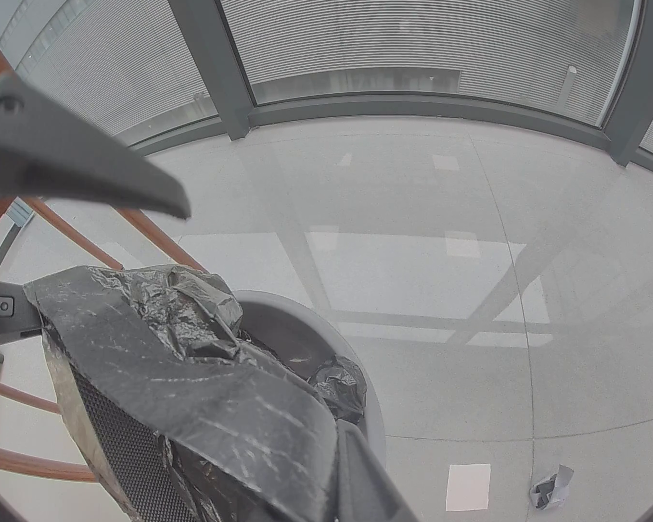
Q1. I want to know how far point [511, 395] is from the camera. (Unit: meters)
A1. around 0.27 meters

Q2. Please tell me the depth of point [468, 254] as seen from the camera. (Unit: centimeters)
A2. around 41 centimeters

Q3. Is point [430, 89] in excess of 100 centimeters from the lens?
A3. no

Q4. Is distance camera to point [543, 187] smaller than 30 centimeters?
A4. no

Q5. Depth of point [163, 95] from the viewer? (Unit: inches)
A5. around 33 inches

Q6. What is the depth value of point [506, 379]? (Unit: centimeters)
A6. around 28 centimeters

